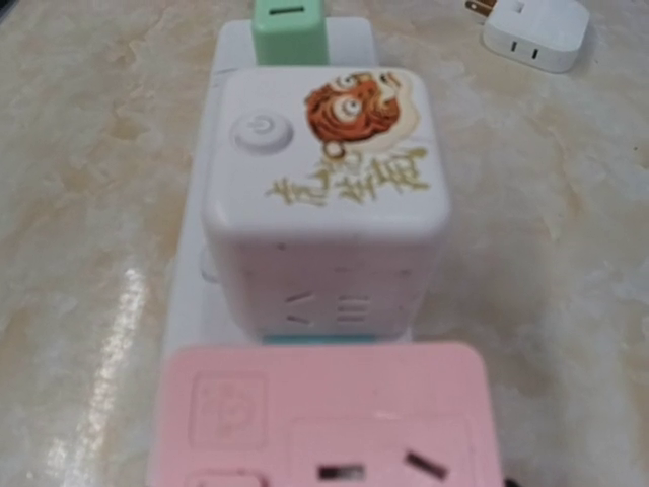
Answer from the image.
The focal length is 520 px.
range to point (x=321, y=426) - 0.081 m
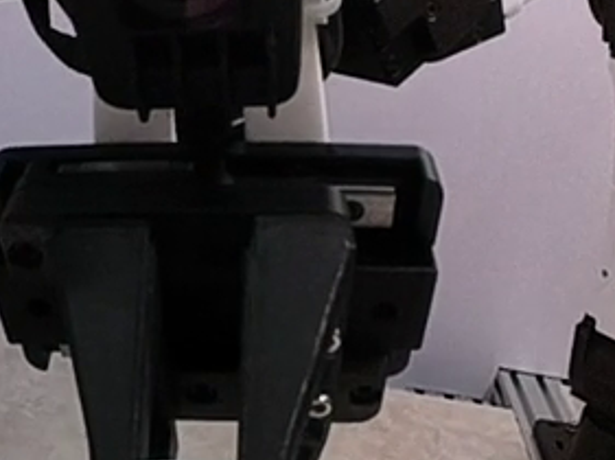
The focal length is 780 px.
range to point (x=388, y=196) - 0.166 m
